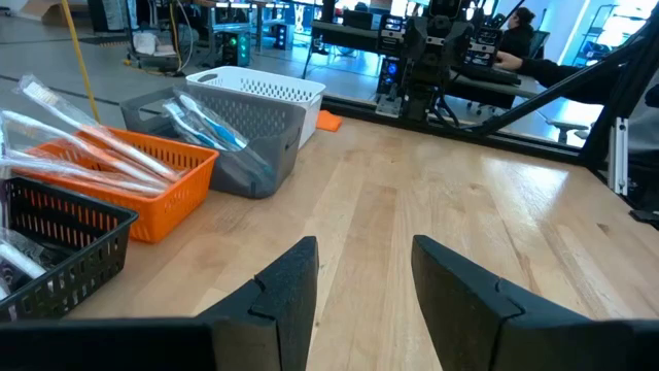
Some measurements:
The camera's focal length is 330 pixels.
Operator: quick q: point (388,275) under 700 millimeters from the cam?
Robot: Yes
Operator: Can you tell how far point (565,244) is from the camera (mm)? A rough figure will do.
Robot: ~407 millimeters
Operator: Please report the distance between the lens and point (210,236). Answer in mm. A rough figure will do.
Robot: ~329 millimeters
